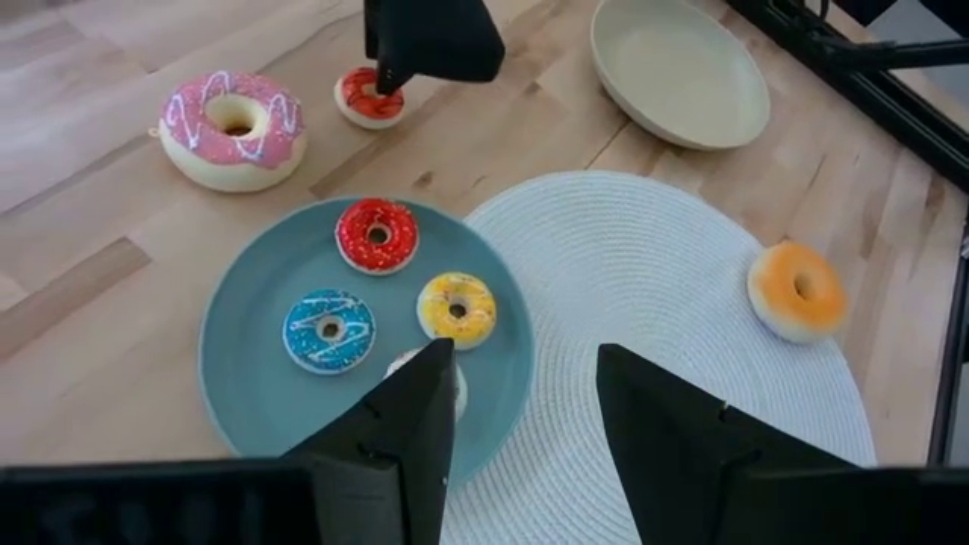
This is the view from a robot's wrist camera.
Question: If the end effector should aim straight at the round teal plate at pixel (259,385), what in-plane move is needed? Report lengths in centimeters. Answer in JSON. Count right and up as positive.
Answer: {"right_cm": -13.9, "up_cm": -9.5}

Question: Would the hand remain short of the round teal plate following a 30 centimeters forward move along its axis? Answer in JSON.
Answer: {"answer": false}

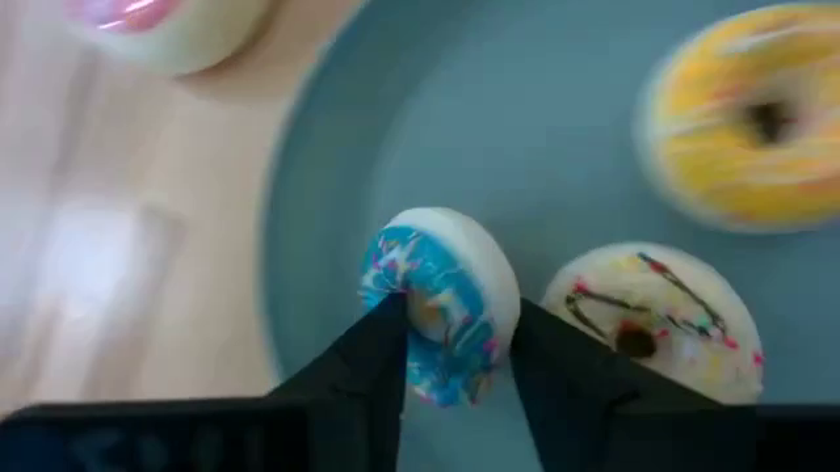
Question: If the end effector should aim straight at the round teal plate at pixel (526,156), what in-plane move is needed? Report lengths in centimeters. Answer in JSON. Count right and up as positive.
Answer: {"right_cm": 2.0, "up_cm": 3.6}

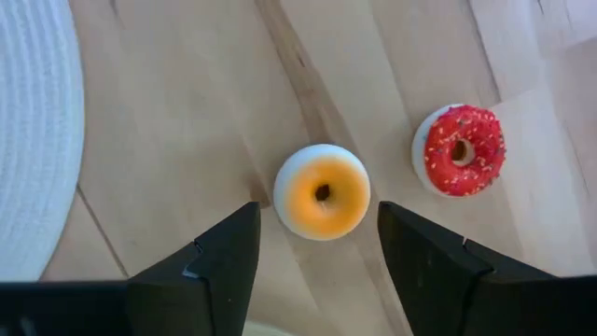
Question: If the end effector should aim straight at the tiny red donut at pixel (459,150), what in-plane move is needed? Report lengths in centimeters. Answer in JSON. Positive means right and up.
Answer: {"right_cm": 7.5, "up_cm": 0.8}

